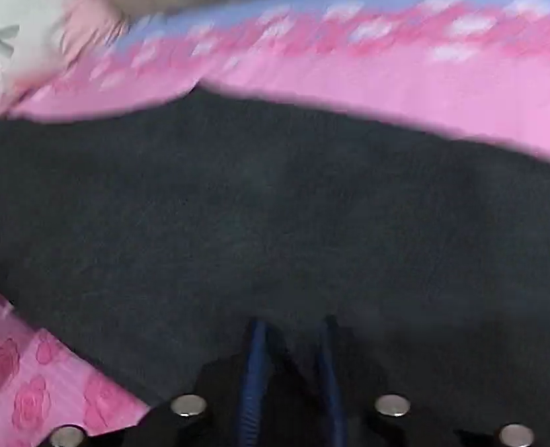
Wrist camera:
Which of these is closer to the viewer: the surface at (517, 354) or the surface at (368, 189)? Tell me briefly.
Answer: The surface at (517, 354) is closer.
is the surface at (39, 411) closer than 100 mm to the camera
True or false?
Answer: false
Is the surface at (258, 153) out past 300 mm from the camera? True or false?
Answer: false
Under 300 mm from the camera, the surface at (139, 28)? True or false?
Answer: false
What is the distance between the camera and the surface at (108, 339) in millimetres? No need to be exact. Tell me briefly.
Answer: Around 184 mm.
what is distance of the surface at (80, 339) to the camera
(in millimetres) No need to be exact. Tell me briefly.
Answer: 190 mm from the camera.
